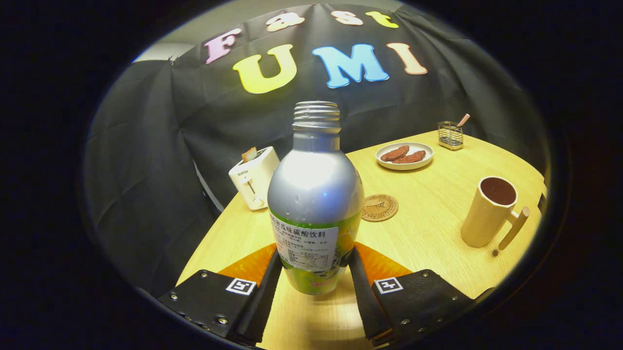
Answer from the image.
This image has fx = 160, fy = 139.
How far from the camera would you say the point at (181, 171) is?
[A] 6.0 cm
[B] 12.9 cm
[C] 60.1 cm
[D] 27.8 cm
[C] 60.1 cm
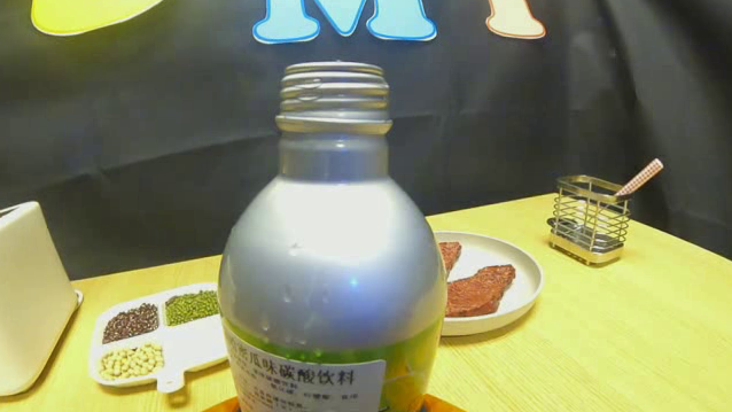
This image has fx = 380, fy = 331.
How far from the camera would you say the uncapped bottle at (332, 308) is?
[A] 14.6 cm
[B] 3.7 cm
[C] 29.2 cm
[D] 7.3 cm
[D] 7.3 cm
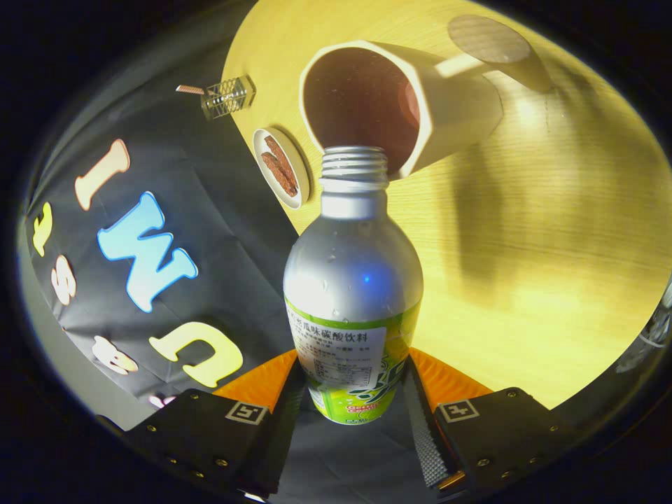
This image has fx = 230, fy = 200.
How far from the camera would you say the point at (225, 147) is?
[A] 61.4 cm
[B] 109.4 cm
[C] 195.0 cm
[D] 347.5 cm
[A] 61.4 cm
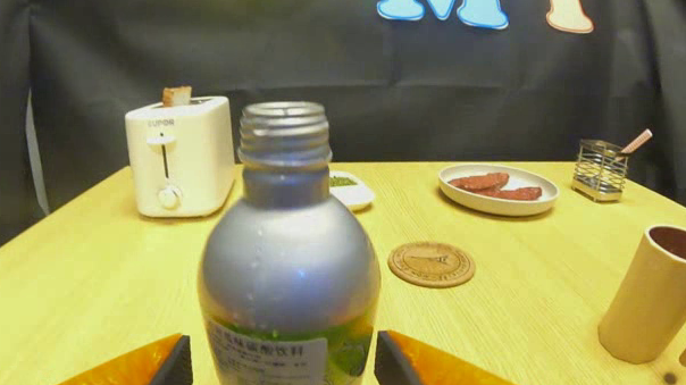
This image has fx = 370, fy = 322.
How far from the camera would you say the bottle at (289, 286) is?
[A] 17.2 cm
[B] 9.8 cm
[B] 9.8 cm
